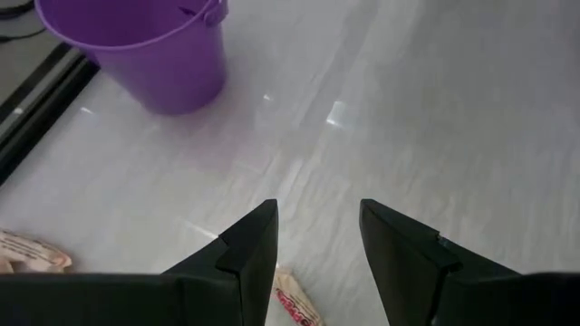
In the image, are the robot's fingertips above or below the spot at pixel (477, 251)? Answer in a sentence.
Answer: In the image, the robot's fingertips are above the spot at pixel (477, 251).
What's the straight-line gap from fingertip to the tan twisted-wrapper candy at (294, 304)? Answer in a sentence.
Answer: From the fingertips, the distance to the tan twisted-wrapper candy at (294, 304) comes to 16.3 centimetres.
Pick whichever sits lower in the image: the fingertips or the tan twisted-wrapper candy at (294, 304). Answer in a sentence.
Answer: In the image, the tan twisted-wrapper candy at (294, 304) appears lower than the fingertips.
